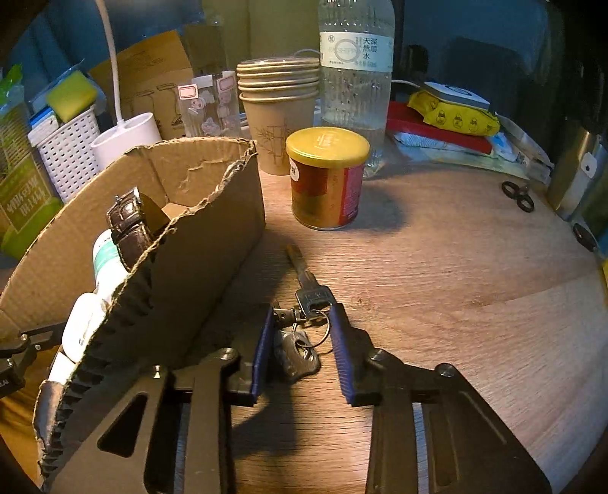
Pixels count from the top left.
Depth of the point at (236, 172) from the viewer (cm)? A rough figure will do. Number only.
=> 11
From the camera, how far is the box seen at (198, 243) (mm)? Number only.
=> 97
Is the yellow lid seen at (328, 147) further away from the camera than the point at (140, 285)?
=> Yes
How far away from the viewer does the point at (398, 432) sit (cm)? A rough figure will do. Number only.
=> 4
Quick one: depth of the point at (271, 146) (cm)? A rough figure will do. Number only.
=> 20
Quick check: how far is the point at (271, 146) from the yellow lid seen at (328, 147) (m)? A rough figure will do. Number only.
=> 0.08
